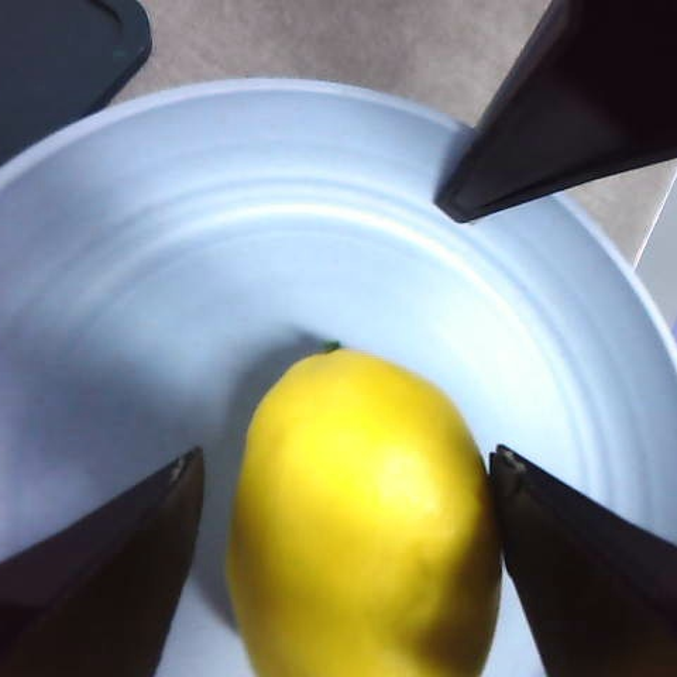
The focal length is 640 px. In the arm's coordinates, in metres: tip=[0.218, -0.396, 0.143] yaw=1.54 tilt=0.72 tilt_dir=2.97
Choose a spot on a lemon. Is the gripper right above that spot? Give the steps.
Lemon: pixel (364, 567)
Going straight down, the gripper lands at: (348, 468)
Gap right in the image ≈ 0.002 m
Gap up in the image ≈ -0.020 m
Image right, in the arm's axes = (cos(yaw), sin(yaw)) = (cos(1.54), sin(1.54)) = (0.031, 1.000)
Image up, in the arm's axes = (-sin(yaw), cos(yaw)) = (-1.000, 0.031)
Move = gap right × image right + gap up × image up = 0.002 × (0.031, 1.000) + (-0.020) × (-1.000, 0.031) = (0.020, 0.001) m
Target = tip + move = (0.218, -0.396) + (0.020, 0.001) = (0.238, -0.395) m
Distance to move = √(0.020² + 0.001²) = 0.02002 m
Lined up (within 0.02 m)? 0.02002 ≥ 0.02, so no
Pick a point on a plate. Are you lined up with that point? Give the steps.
Plate: pixel (95, 320)
Going straight down, the gripper lands at: (348, 468)
Gap right in the image ≈ -0.069 m
Gap up in the image ≈ 0.050 m
Image right, in the arm's axes = (cos(yaw), sin(yaw)) = (cos(1.54), sin(1.54)) = (0.031, 1.000)
Image up, in the arm's axes = (-sin(yaw), cos(yaw)) = (-1.000, 0.031)
Move = gap right × image right + gap up × image up = -0.069 × (0.031, 1.000) + 0.050 × (-1.000, 0.031) = (-0.052, -0.067) m
Target = tip + move = (0.218, -0.396) + (-0.052, -0.067) = (0.166, -0.463) m
Distance to move = √((-0.052)² + (-0.067)²) = 0.085 m
Lined up (within 0.02 m)? 0.085 ≥ 0.02, so no
